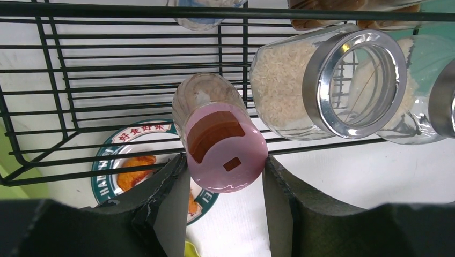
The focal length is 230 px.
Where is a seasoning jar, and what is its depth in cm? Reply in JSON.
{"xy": [223, 141], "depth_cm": 12.4}
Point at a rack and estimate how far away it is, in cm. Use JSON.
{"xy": [101, 88], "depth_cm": 32.4}
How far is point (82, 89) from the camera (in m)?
0.320
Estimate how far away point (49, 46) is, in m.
0.296
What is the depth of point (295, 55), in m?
0.164
